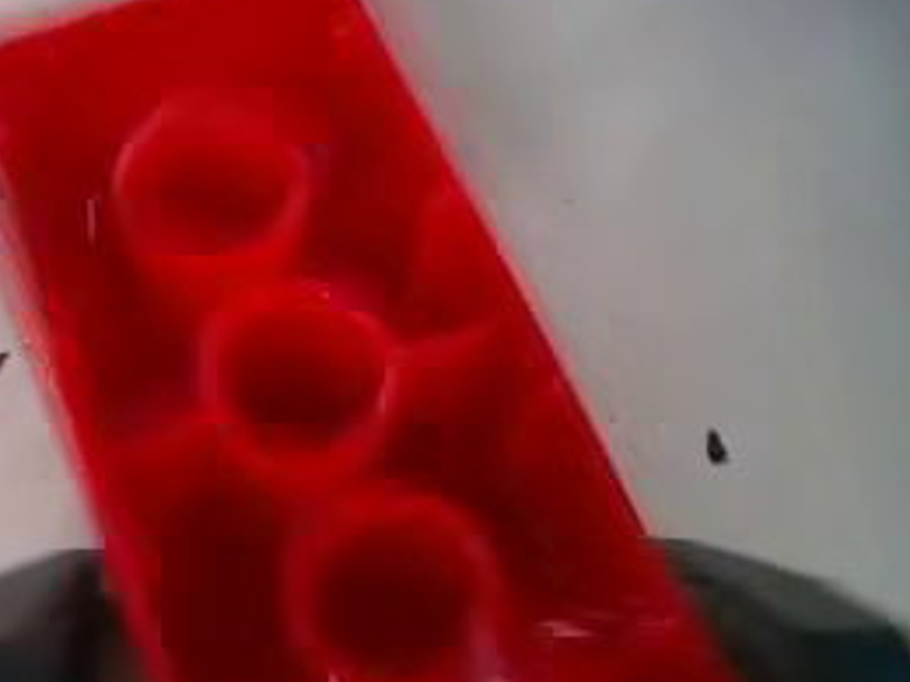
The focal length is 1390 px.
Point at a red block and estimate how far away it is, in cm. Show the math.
Pixel: (418, 634)
Endpoints: (97, 507), (539, 330)
Apparent size = sqrt((539 - 97)**2 + (507 - 330)**2) = 476 px
True size ~ 3.0 cm
Distance = focal length * true size / apparent size = 1390 * 3.0 / 476 = 8.8 cm
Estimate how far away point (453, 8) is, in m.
0.13
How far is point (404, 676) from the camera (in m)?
0.09
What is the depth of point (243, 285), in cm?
9.2
